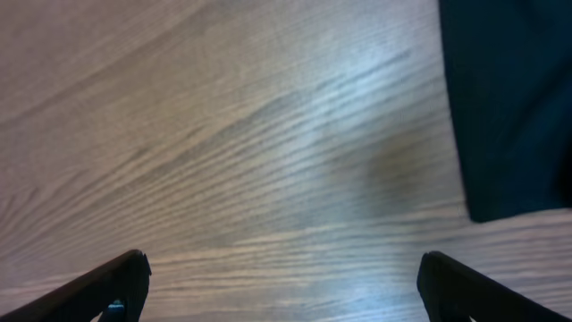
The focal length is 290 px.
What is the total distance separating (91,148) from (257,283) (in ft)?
0.790

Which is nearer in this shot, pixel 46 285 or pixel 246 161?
pixel 246 161

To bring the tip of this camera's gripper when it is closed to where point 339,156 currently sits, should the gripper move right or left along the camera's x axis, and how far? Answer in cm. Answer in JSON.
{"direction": "right", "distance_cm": 4.8}

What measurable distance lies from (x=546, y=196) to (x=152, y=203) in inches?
13.73

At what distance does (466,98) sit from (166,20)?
269 millimetres

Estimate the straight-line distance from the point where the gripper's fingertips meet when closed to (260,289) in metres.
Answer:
0.220

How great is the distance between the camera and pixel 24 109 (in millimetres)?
351

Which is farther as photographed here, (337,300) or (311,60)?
(337,300)

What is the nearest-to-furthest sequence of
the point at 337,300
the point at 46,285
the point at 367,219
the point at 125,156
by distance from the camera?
the point at 367,219 → the point at 337,300 → the point at 125,156 → the point at 46,285

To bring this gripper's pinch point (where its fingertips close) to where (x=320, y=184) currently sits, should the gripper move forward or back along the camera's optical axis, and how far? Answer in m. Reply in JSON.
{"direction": "forward", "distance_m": 0.161}

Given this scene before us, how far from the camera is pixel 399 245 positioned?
244 millimetres

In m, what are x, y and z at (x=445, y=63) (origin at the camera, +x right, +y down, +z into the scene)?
(0.120, -0.071, 0.212)

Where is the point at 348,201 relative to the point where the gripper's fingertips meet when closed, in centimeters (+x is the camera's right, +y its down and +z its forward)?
(5.6, 0.1, 15.6)

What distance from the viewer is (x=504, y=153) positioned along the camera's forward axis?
20.8 cm

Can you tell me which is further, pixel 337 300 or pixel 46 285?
pixel 46 285

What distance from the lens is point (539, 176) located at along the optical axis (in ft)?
0.667

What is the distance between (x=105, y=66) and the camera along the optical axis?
30.5cm

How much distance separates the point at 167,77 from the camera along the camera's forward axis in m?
0.284

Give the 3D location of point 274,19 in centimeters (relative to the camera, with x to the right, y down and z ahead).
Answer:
(-0.7, -11.9, 24.5)

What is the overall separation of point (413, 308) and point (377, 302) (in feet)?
0.097

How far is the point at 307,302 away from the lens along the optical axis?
27.9 centimetres

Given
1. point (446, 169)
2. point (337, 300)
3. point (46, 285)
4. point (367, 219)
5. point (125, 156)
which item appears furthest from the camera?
point (46, 285)

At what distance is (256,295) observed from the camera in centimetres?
29.4

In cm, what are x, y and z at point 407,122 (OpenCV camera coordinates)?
(9.8, -2.9, 22.7)

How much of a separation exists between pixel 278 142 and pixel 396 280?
0.158 metres

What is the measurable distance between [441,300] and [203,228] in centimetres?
25.5

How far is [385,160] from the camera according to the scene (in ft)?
0.775
